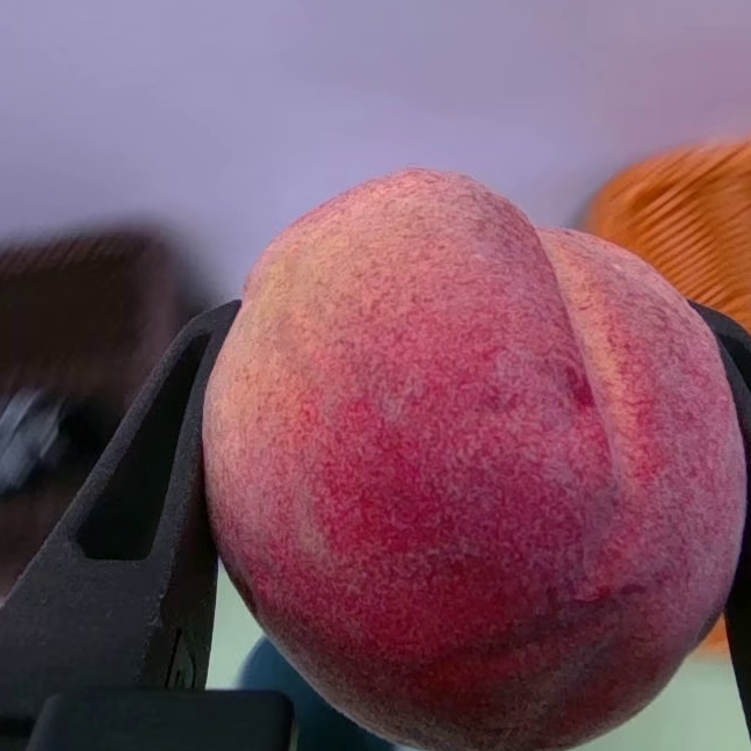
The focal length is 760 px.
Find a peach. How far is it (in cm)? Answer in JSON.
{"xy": [473, 448], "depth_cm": 6.9}
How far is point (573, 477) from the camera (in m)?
0.07
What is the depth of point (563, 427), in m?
0.07
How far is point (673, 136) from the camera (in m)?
0.32
